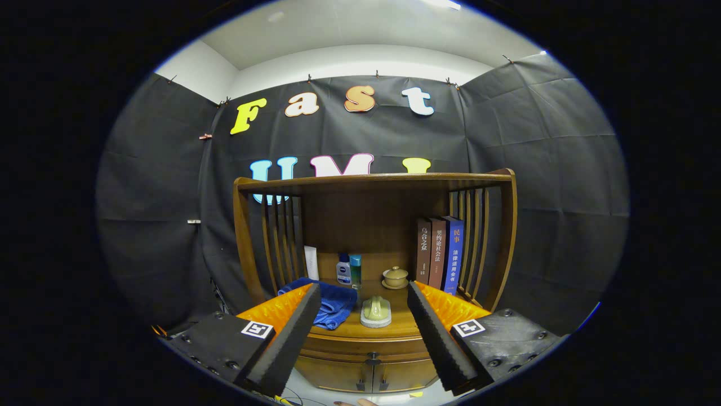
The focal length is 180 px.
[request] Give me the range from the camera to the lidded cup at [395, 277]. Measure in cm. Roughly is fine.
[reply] Around 55 cm.
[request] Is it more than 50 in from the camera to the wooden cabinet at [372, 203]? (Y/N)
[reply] N.
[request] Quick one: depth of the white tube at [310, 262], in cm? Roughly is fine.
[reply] Around 59 cm.
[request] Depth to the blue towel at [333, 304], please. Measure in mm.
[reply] Around 382 mm.
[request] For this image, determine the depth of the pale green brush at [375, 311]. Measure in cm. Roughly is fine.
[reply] Around 37 cm.
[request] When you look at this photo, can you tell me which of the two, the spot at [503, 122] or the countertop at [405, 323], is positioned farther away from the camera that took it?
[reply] The spot at [503, 122].
